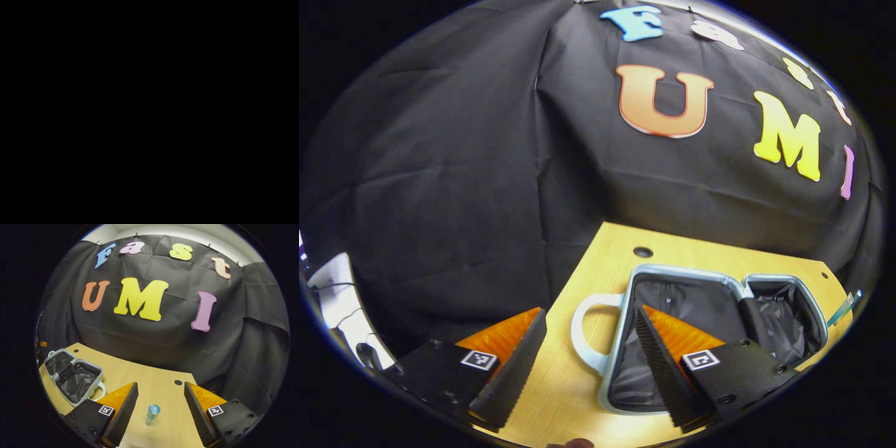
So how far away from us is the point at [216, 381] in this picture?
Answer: 0.765 m.
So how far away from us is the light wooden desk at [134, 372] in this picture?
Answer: 0.648 m.
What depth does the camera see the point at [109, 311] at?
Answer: 0.746 m.
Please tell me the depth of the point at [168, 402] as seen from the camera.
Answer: 0.427 m.
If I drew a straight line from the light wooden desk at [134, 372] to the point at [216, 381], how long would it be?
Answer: 0.720 m.
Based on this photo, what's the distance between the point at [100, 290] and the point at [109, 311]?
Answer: 0.209 m.
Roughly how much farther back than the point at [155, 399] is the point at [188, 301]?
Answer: 0.232 m.
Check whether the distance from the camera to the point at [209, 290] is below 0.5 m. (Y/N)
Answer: N.
